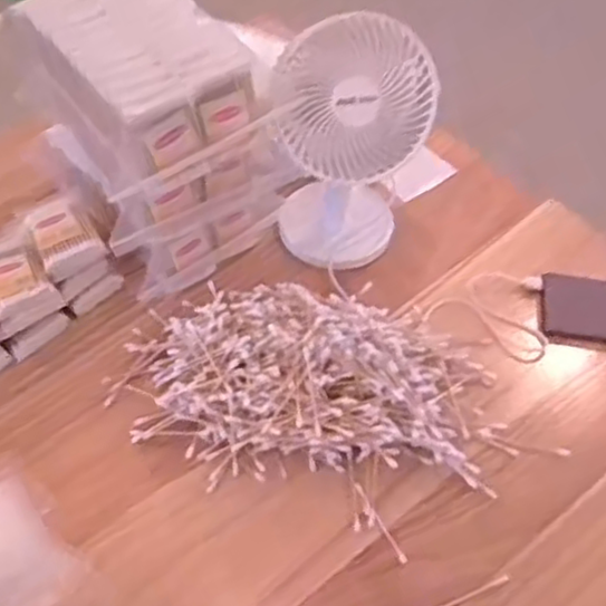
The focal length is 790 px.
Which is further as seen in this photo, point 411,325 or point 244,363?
point 411,325

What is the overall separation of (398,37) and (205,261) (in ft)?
0.896

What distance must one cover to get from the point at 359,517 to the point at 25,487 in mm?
258

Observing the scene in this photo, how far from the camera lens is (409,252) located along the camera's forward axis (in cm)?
78.2

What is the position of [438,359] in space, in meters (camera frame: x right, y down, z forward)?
(0.116, 0.050, 0.698)

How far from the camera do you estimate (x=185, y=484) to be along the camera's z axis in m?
0.618

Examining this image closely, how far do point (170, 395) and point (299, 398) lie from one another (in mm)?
110

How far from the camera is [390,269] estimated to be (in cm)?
76.8

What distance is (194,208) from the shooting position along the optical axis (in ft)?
2.331

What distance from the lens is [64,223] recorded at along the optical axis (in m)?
0.715

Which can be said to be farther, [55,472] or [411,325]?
[411,325]

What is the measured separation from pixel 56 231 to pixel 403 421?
354mm

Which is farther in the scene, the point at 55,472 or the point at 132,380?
the point at 132,380

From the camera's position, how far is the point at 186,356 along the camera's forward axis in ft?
2.149

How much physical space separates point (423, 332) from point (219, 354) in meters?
0.193

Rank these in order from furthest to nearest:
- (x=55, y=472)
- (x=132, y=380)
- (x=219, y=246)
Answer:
(x=219, y=246), (x=132, y=380), (x=55, y=472)

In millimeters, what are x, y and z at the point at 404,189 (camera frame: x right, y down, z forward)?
(113, -129, 907)

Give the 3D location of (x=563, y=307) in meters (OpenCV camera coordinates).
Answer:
(0.238, 0.005, 0.747)

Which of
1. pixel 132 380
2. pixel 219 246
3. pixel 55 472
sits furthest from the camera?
pixel 219 246

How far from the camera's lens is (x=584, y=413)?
81.4 centimetres

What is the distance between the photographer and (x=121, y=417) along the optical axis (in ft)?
2.152

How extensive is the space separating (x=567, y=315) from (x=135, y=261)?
16.18 inches

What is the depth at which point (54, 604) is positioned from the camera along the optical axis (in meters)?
0.551
